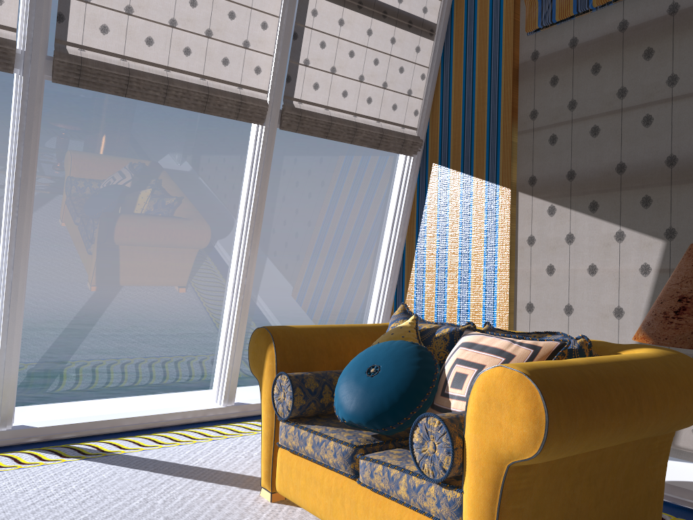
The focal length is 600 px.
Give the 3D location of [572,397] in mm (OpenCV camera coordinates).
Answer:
(599, 369, 1685)

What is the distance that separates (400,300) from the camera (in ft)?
17.4

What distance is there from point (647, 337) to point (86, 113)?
26587mm

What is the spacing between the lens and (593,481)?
197 centimetres

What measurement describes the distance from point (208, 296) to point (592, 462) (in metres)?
26.0

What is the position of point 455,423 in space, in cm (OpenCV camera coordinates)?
(31, 50, 191)

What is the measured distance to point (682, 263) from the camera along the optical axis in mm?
1300

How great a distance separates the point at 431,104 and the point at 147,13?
2.39 meters

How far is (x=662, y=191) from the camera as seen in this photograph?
3.54 m

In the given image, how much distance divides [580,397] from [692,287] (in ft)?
1.92

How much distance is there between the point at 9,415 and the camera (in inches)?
146

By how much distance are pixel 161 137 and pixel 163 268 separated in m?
5.70

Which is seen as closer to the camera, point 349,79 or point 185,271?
point 349,79

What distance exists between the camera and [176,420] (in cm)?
430

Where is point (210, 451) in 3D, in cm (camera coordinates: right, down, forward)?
(-90, 113, 366)

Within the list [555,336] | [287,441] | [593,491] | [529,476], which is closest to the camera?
[529,476]

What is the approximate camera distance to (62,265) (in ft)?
76.8

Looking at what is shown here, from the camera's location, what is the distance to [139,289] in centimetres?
2530

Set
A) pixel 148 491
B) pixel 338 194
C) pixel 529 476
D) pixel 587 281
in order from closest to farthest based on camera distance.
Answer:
pixel 529 476
pixel 148 491
pixel 587 281
pixel 338 194

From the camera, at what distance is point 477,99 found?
184 inches

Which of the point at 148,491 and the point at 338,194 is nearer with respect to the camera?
the point at 148,491

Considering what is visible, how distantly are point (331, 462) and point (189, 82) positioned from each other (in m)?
2.63

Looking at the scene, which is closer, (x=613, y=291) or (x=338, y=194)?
(x=613, y=291)
